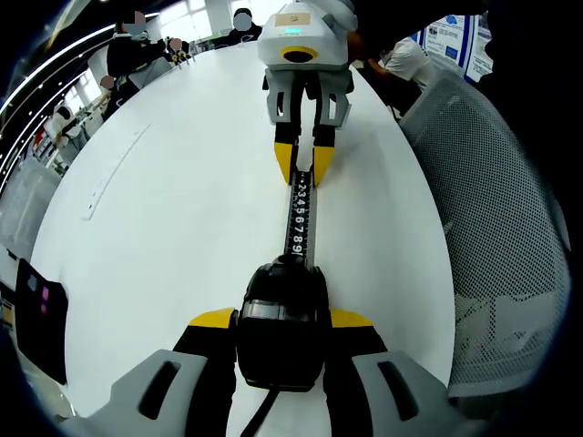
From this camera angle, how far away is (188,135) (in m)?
0.306

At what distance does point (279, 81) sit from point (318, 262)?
0.625 ft

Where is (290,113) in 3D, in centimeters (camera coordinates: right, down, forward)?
(0.2, -11.5, 18.0)

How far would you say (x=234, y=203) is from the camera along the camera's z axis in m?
0.216

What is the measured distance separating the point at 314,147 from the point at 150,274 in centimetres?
23.1

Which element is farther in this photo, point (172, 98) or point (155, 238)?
point (172, 98)

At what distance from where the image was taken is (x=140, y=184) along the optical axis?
254 millimetres

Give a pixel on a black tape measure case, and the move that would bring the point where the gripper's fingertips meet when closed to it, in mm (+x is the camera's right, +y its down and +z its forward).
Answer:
(283,319), offset (-5, -14, -34)

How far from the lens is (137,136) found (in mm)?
356

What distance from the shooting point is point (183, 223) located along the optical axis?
0.207m

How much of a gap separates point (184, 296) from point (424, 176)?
33.6cm

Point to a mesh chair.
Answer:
[496,209]

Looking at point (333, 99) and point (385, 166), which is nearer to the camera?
point (333, 99)

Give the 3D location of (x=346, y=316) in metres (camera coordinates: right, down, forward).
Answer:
(0.032, 0.051, 0.093)

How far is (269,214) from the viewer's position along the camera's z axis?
0.206 metres

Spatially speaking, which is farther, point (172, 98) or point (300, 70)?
point (172, 98)

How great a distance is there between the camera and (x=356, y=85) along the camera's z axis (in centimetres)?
38.1

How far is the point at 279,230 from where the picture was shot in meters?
0.196

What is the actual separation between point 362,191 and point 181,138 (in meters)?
0.326
